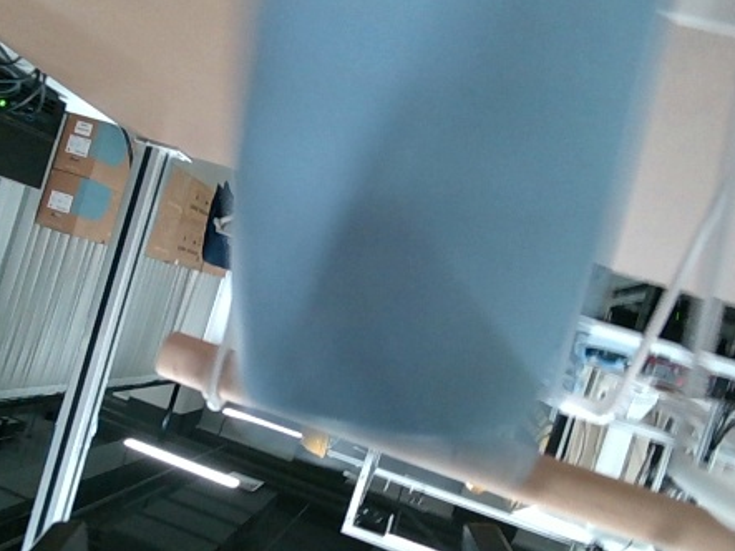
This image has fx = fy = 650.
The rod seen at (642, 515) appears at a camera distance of 0.16 m.
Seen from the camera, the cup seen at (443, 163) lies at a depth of 0.12 m.
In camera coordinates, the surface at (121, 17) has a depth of 0.44 m.
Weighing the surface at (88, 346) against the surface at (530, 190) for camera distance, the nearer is the surface at (530, 190).
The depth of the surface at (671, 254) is 0.64 m.
